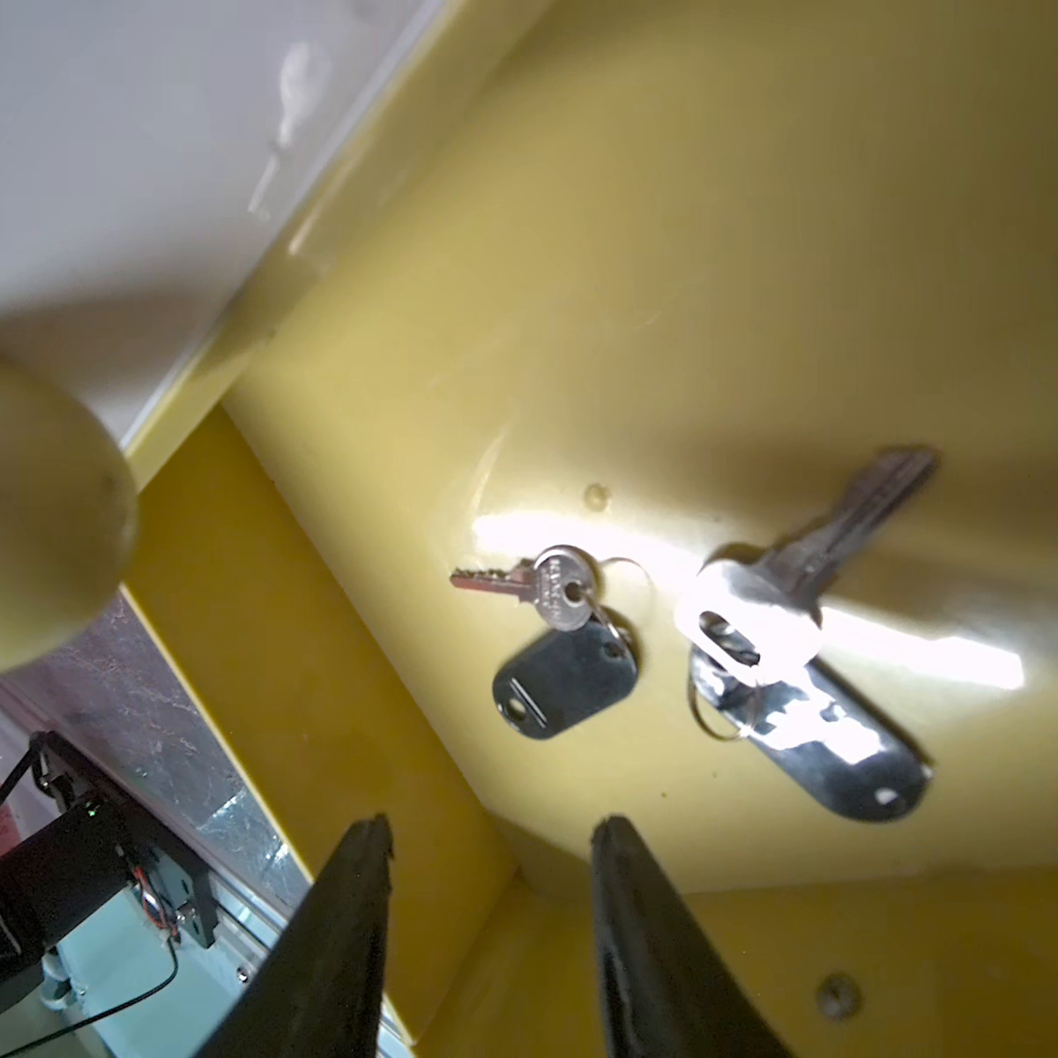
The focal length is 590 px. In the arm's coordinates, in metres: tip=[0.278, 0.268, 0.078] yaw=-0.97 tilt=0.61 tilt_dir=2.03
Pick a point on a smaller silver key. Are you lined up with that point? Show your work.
Smaller silver key: at (554, 582)
Where the gripper would land if lowered vertically: (627, 667)
Gap right in the picture: about -0.020 m
Gap up in the picture: about 0.015 m
Picture right, in the arm's axes = (cos(yaw), sin(yaw)) = (cos(-0.97), sin(-0.97)) = (0.565, -0.825)
Picture up, in the arm's axes = (-sin(yaw), cos(yaw)) = (0.825, 0.565)
Move = gap right * picture right + gap up * picture up = -0.020 * (0.565, -0.825) + 0.015 * (0.825, 0.565) = (0.001, 0.025) m
Target = tip + move = (0.278, 0.268) + (0.001, 0.025) = (0.279, 0.293) m
Distance to move = sqrt(0.001^2 + 0.025^2) = 0.025 m
Lined up (within 0.02 m)? 0.025 >= 0.02, so no
